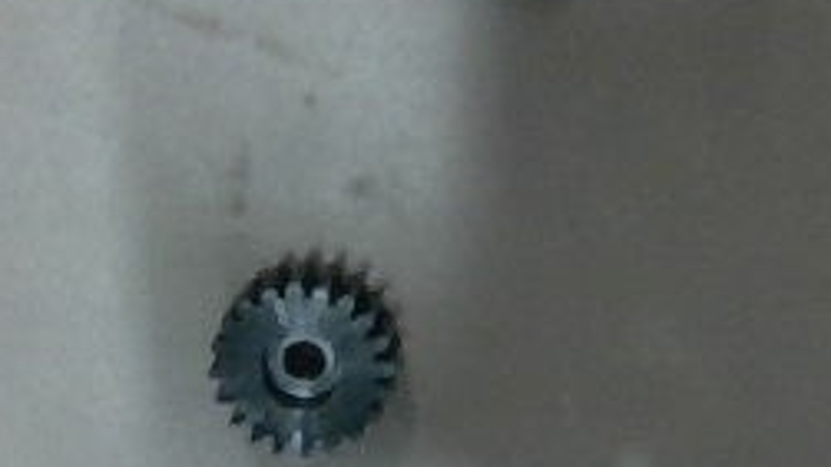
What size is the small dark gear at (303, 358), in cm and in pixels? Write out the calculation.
Real size ≈ 2.3 cm
Endpoints: (265, 437), (349, 268)
Apparent size = √((349 − 265)² + (437 − 268)²) = 189 px
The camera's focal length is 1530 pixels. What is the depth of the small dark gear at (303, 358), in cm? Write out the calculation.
Distance from the camera = focal length × real size / apparent size = 1530 × 2.3 / 189 = 18.6 cm
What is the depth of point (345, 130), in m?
0.18
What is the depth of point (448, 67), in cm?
18.1
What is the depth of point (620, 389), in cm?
18.8
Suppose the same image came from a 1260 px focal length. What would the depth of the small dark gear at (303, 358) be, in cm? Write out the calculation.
Distance from the camera = focal length × real size / apparent size = 1260 × 2.3 / 189 = 15.3 cm
